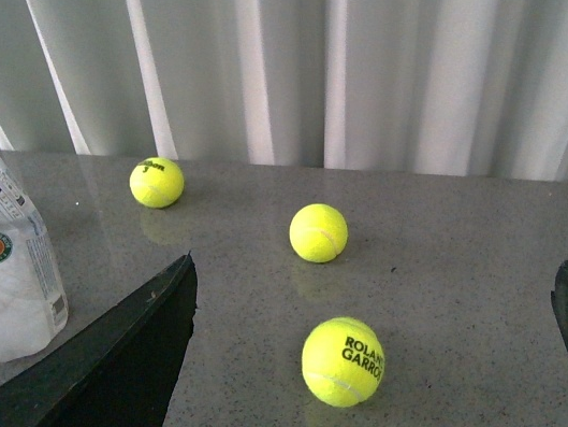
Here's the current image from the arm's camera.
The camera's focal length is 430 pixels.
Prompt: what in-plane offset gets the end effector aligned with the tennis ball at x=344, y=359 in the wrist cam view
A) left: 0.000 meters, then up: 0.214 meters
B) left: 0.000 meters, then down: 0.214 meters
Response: B) left: 0.000 meters, then down: 0.214 meters

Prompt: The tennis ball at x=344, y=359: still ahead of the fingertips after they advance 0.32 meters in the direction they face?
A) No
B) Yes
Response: A) No

